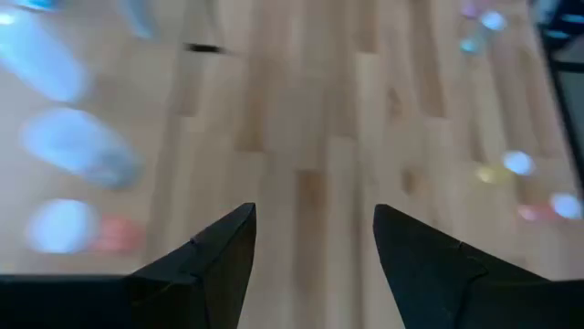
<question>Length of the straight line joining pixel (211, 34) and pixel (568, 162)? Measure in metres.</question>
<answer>0.558</answer>
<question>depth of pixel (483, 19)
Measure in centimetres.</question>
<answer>42.2</answer>
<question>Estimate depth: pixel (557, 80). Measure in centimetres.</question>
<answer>47.1</answer>
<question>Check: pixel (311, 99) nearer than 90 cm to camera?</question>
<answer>yes</answer>
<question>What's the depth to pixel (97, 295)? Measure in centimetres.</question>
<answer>3.4</answer>
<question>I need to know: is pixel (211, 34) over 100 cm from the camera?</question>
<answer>no</answer>
